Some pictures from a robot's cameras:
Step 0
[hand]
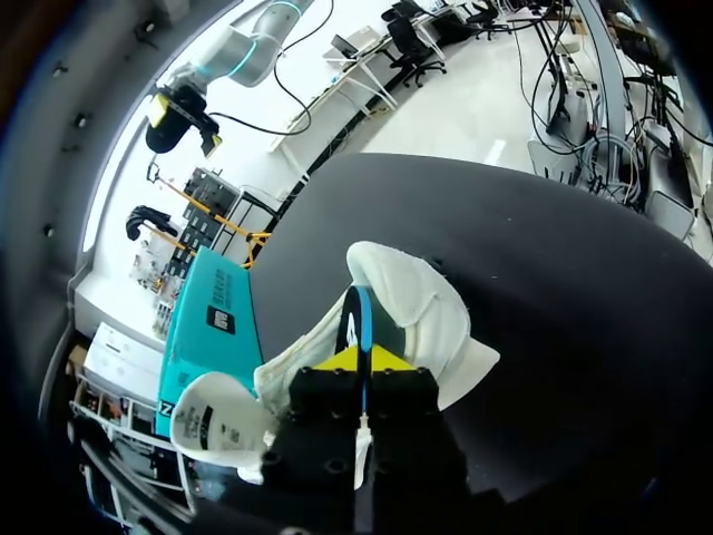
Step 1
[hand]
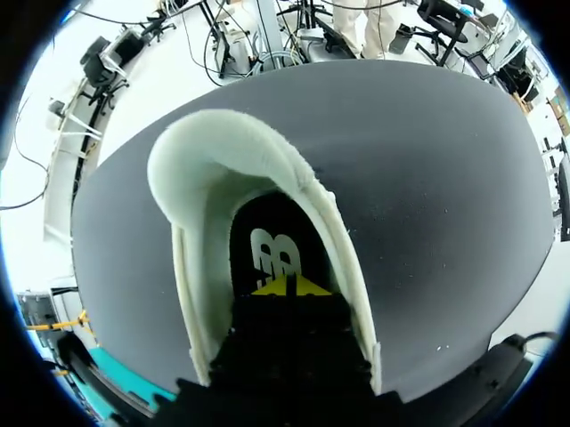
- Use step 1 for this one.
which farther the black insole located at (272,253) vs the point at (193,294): the black insole located at (272,253)
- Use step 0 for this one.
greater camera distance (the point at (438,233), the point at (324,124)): the point at (324,124)
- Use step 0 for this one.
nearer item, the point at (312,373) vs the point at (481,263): the point at (312,373)
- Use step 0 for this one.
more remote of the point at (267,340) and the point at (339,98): the point at (339,98)
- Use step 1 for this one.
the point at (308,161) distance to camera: 15 cm
